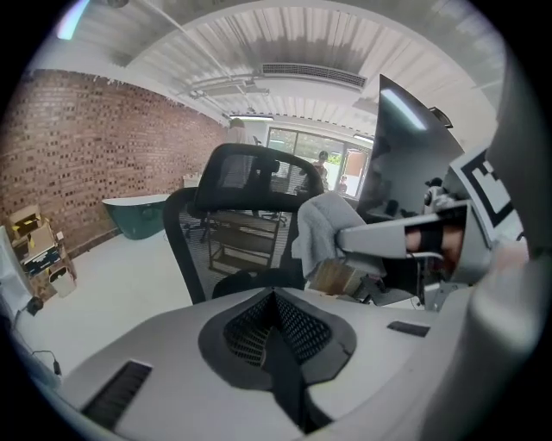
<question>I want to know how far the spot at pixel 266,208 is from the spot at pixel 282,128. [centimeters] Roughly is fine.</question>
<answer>about 346 centimeters</answer>
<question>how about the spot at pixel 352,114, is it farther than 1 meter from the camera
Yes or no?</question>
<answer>yes</answer>
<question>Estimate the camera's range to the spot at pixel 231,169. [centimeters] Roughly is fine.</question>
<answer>about 23 centimeters</answer>
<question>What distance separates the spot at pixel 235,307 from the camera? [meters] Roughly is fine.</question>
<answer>about 0.07 meters</answer>
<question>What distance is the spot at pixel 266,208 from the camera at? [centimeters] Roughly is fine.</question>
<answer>about 29 centimeters</answer>
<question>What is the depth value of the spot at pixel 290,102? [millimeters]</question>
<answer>about 1928 millimeters</answer>
